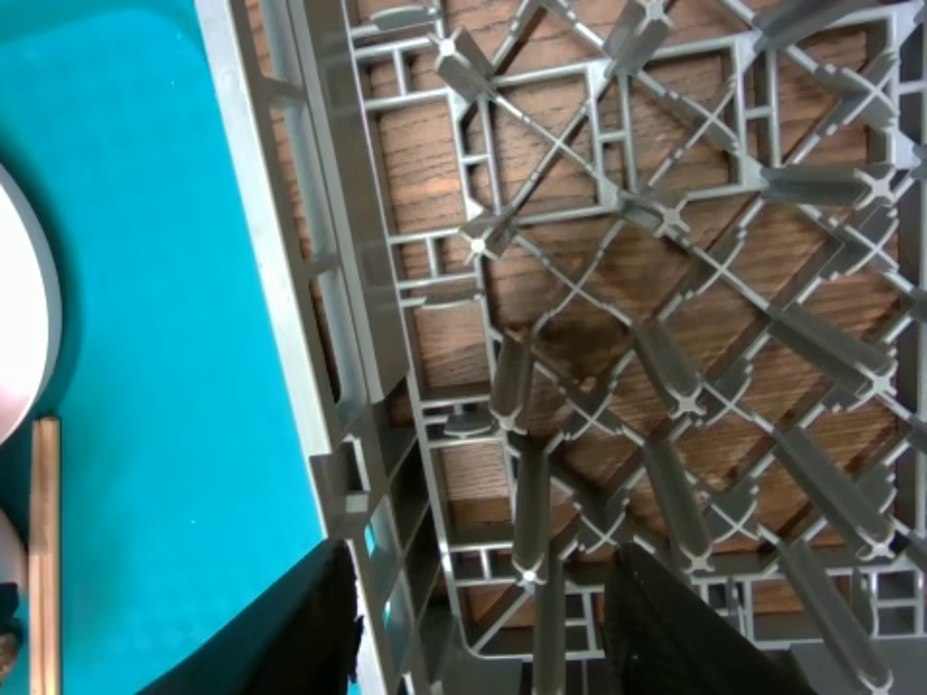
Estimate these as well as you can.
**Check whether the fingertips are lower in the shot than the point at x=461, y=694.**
No.

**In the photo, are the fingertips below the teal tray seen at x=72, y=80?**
Yes.

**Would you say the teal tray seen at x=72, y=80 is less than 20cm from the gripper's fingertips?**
No.

